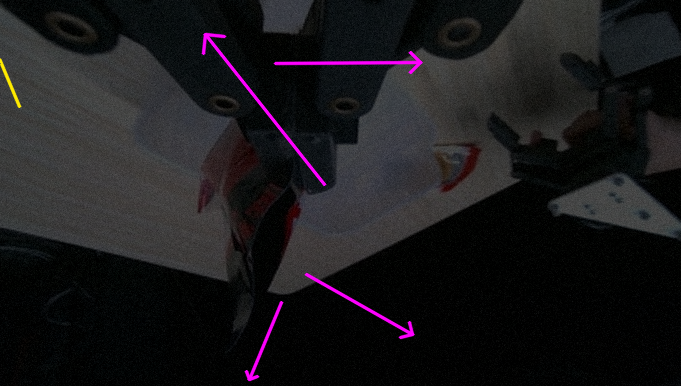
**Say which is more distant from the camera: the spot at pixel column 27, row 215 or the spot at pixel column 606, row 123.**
the spot at pixel column 27, row 215

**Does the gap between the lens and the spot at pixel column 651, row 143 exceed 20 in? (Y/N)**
N

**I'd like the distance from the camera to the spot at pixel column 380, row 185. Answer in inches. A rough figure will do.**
15 in

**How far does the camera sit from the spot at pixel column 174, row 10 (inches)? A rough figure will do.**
2 in

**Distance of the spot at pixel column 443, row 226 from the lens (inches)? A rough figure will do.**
46 in

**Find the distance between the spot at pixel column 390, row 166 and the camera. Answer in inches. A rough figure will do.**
15 in

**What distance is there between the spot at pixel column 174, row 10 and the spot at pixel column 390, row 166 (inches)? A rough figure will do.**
13 in

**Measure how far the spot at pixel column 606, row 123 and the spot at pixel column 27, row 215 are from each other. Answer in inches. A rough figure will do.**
23 in

